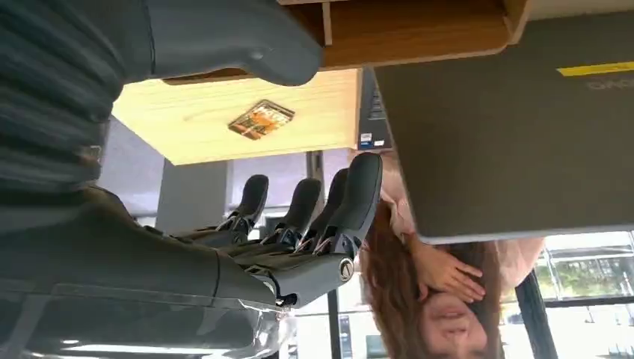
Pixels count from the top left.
How far does the card seen at <261, 119> lie from the point of view of this shot?
The camera sees the card seen at <261, 119> at a depth of 1.5 ft.
For this image, determine the depth of the point at <142, 149>.
The depth of the point at <142, 149> is 7.1 ft.
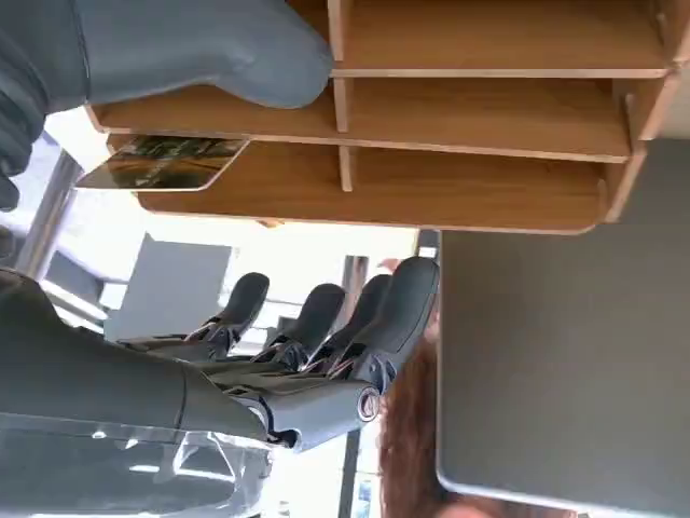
How far does the card seen at <167, 161> lie from the point of view of this shot?
The camera sees the card seen at <167, 161> at a depth of 0.6 ft.
For this image, determine the depth of the point at <604, 304>.
The depth of the point at <604, 304> is 0.7 ft.
